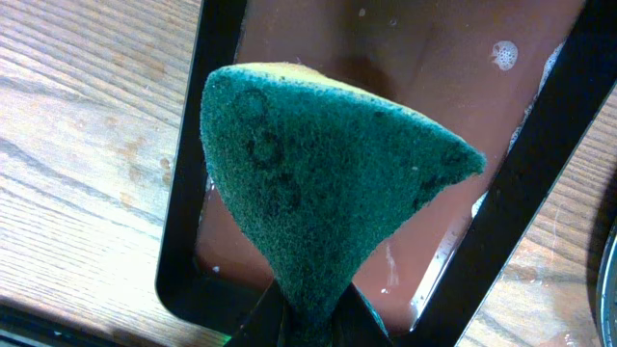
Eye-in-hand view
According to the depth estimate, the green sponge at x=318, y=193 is 66 millimeters from the camera.
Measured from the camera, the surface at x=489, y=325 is 231 millimeters away.
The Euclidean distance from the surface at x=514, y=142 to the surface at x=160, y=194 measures 233 millimeters.
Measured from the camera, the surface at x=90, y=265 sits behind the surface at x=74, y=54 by 54 millimeters.
